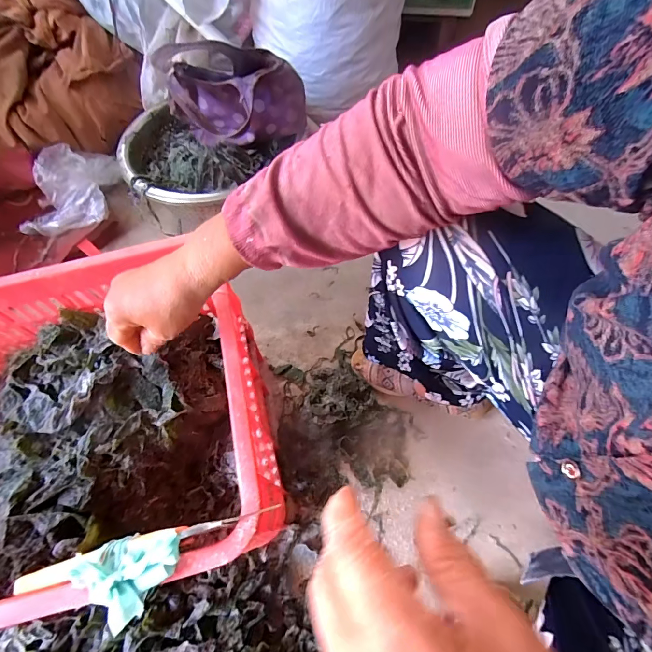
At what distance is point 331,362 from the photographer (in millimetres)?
676

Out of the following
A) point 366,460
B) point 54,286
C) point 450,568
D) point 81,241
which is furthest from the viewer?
point 81,241

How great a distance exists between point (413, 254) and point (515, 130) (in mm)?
139

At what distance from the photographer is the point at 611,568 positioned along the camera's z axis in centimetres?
21.7

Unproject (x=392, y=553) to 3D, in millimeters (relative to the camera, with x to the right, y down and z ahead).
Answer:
(95, 327, 523)

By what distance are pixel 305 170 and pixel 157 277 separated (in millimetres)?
143

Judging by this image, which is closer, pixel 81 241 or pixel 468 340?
pixel 468 340

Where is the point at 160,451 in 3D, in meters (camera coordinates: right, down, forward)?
(-0.224, 0.170, 0.484)

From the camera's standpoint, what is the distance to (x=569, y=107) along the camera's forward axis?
16.2 cm

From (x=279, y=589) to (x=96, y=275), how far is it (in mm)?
477

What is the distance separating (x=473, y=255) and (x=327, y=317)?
0.451 meters

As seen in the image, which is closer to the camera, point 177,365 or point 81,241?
point 177,365

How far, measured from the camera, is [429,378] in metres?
0.513

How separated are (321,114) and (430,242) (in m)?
0.829

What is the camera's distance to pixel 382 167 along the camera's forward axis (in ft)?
0.771

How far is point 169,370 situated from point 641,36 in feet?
1.689

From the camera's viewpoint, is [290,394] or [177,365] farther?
[290,394]

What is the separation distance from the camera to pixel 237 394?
342mm

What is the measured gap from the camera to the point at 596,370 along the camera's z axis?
230mm

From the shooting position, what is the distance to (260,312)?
2.396ft

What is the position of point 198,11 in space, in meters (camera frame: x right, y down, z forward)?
(-0.292, -0.720, 0.811)

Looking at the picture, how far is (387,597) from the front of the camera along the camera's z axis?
4.63 inches

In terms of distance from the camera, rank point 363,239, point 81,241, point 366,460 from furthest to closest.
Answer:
point 81,241, point 366,460, point 363,239
